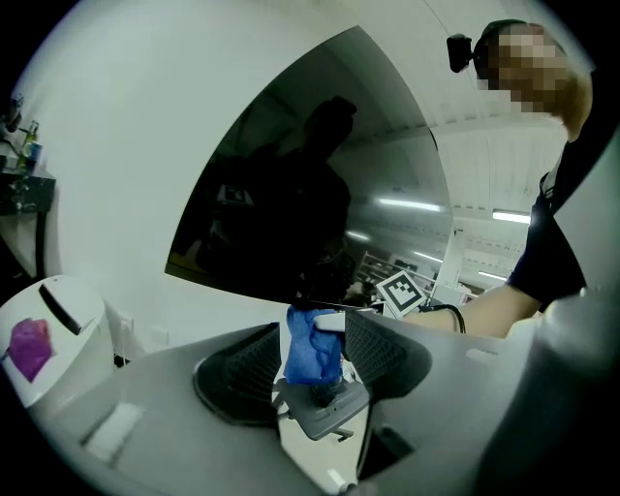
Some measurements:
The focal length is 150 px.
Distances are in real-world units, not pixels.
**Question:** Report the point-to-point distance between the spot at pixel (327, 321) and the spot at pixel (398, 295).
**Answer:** About 12.0 cm, straight-line.

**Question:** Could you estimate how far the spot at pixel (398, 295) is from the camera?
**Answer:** Estimated at 21.0 cm.

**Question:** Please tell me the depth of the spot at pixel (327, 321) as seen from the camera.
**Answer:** Looks like 20.3 cm.

